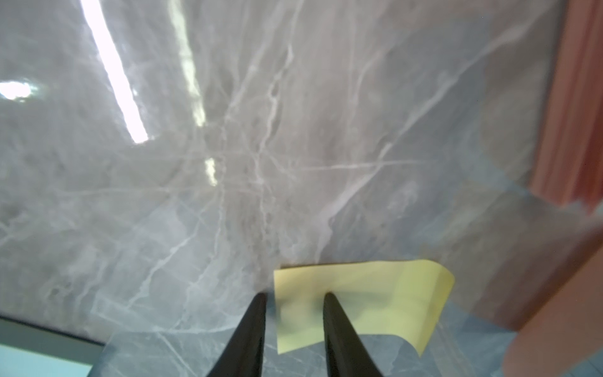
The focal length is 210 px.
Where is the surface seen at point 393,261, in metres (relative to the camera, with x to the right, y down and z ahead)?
(0.038, 0.028, 0.089)

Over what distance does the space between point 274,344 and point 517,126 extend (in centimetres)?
13.4

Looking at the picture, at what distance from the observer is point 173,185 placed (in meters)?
0.066

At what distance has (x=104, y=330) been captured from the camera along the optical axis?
0.331ft

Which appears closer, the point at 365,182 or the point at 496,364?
the point at 365,182

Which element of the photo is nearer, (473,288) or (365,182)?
(365,182)

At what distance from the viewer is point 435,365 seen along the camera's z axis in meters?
0.141

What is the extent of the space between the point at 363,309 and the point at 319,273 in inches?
1.32

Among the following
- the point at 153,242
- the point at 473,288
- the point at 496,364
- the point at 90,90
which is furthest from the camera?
the point at 496,364

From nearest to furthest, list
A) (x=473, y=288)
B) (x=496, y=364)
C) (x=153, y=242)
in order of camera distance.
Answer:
(x=153, y=242)
(x=473, y=288)
(x=496, y=364)

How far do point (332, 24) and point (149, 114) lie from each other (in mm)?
51

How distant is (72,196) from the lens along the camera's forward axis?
6.5 centimetres

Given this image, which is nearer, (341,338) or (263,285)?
(341,338)

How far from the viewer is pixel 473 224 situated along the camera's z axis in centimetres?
8.3

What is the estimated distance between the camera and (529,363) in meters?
0.098

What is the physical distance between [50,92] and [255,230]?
0.064 m

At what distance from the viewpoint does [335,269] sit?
3.52 inches

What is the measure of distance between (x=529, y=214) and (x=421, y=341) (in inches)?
3.35

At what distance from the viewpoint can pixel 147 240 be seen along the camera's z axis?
0.076m

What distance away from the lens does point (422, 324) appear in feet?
0.376

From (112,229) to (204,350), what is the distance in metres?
0.082

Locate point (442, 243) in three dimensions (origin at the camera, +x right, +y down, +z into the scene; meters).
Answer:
(0.056, 0.020, 0.087)

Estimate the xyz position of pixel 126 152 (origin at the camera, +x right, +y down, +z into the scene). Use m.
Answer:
(-0.051, -0.010, 0.060)
